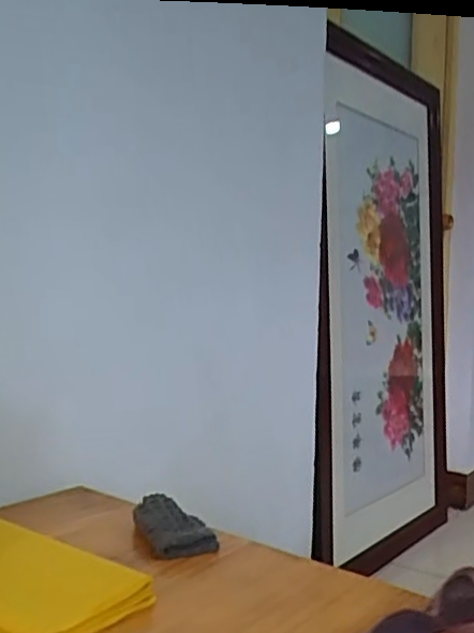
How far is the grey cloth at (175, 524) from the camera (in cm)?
69.8
